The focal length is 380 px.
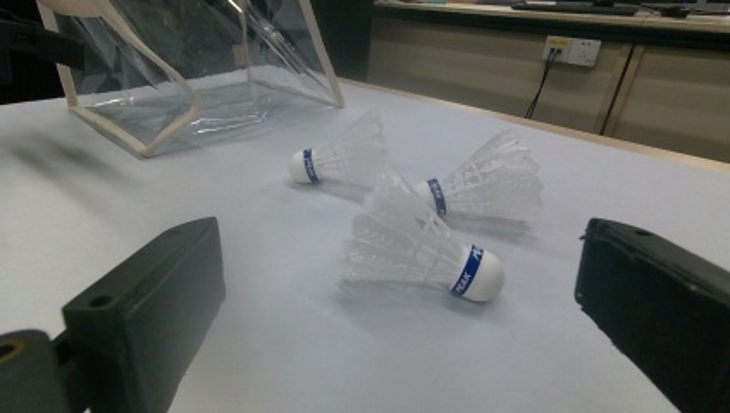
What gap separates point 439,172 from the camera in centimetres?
32.3

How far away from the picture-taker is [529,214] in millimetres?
239

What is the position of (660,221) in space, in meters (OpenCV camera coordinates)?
(0.210, 0.011, 0.263)

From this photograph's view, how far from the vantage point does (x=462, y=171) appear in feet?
0.804

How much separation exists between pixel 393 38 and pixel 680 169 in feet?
4.628

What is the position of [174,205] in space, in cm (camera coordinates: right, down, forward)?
(-13.4, 0.0, 26.4)

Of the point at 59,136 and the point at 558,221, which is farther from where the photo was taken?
the point at 59,136

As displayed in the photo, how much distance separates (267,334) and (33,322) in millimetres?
110

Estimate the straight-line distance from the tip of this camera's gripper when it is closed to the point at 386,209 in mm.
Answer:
60

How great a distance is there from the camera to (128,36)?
0.272 m

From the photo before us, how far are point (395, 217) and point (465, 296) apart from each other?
0.183 ft

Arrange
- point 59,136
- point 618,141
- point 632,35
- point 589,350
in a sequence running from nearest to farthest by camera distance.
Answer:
1. point 589,350
2. point 59,136
3. point 618,141
4. point 632,35

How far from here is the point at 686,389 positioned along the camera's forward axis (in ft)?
0.203

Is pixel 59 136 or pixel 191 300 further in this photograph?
pixel 59 136

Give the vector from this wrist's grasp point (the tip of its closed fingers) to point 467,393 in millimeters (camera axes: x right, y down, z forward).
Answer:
(32, 67, 34)

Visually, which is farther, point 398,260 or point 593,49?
point 593,49

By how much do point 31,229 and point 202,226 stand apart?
0.238 metres

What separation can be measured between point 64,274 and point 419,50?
153.1 cm

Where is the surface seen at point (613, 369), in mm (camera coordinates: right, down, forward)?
(106, 70, 158)

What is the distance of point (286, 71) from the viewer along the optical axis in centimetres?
44.2

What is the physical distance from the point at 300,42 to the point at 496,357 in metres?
0.367

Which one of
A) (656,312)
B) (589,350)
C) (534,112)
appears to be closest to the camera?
(656,312)

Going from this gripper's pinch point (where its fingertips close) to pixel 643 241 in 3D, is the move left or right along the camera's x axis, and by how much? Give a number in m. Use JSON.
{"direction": "right", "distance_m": 0.044}

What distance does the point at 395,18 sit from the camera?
1.529 m

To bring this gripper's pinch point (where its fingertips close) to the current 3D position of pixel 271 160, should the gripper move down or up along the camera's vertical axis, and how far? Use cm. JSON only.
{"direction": "up", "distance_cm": 4.6}

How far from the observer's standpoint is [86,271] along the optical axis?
0.668ft

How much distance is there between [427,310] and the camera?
0.184 metres
